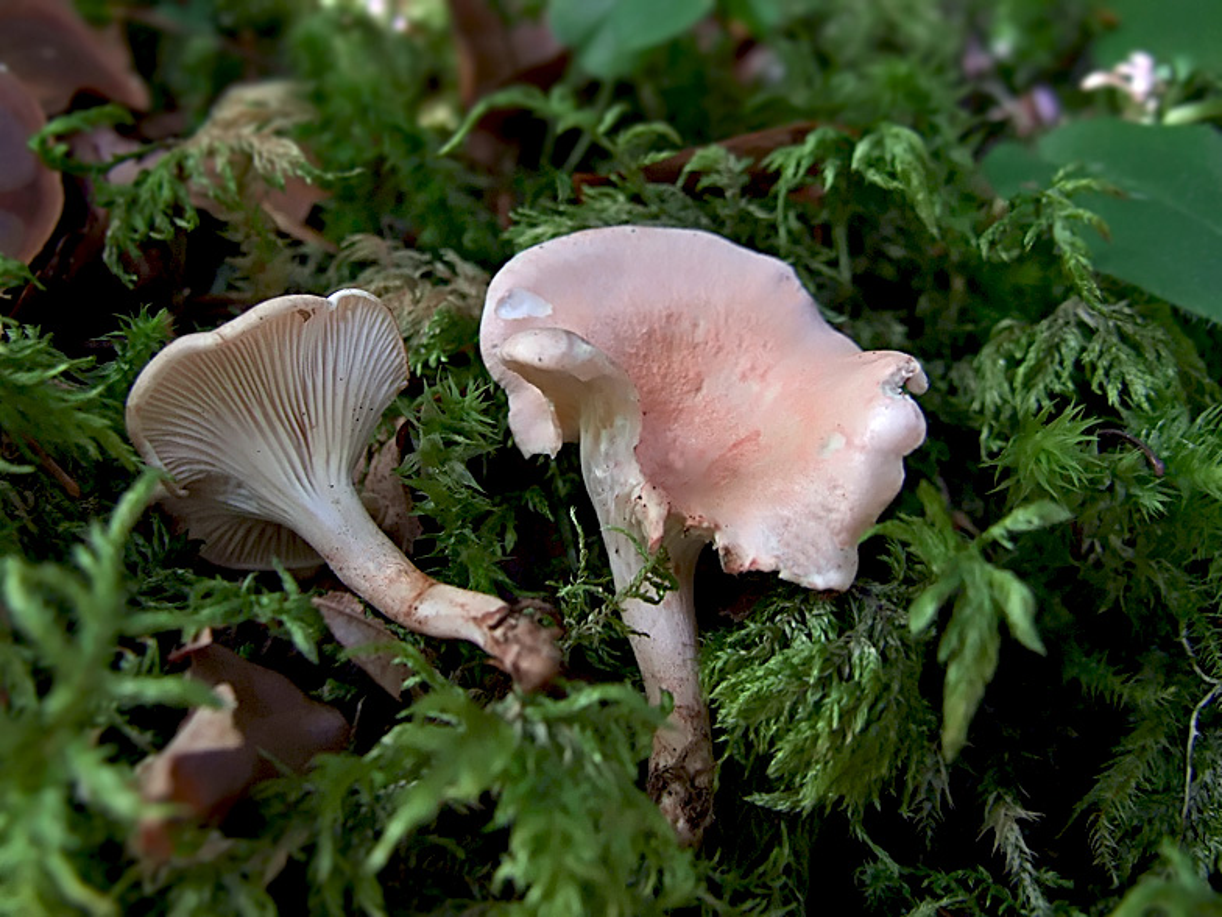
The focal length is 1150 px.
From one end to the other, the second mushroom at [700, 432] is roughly 6 centimeters.
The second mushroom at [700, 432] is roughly 4 centimeters across.
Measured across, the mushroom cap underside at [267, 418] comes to 3 centimeters.
